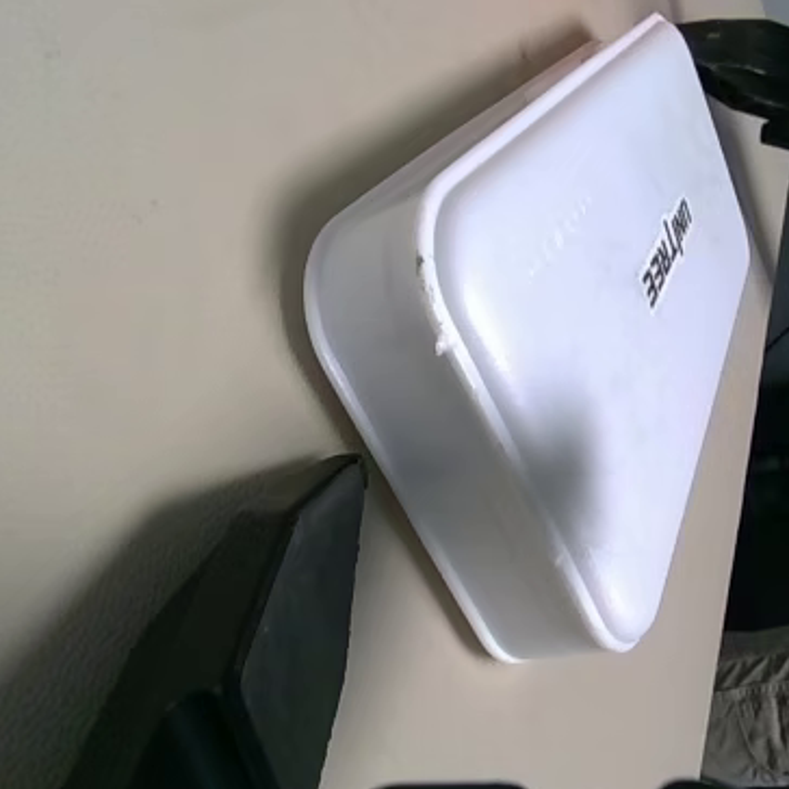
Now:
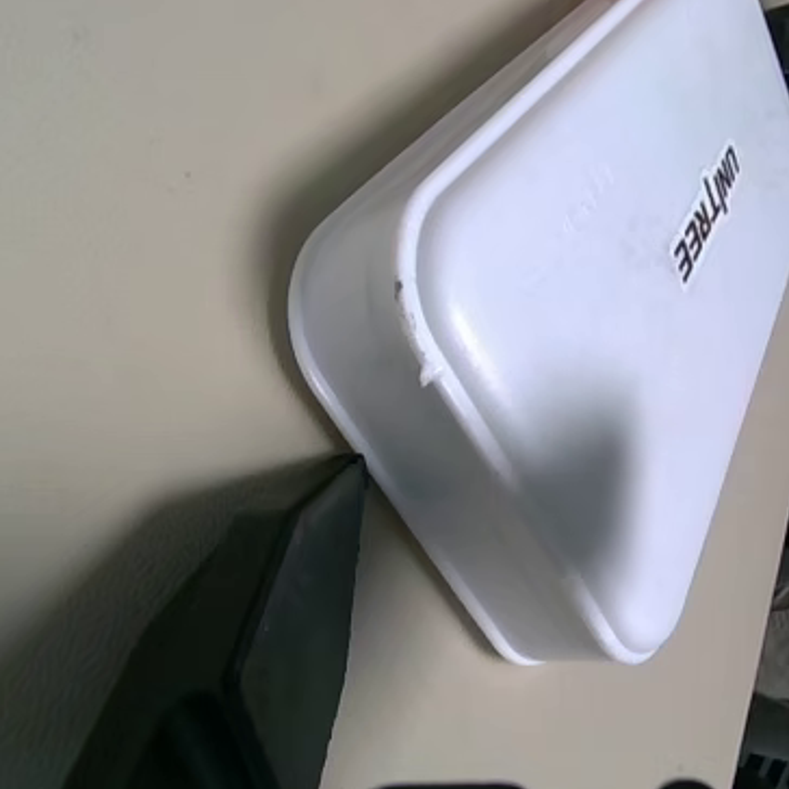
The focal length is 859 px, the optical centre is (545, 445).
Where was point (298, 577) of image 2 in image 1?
on the gripper
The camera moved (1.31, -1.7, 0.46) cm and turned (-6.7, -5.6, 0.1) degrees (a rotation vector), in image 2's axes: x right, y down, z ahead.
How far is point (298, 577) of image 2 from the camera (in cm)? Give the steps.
Match in image 1: it moves with the camera, so can't triangulate
Depth by eye ≈ 9.6 cm
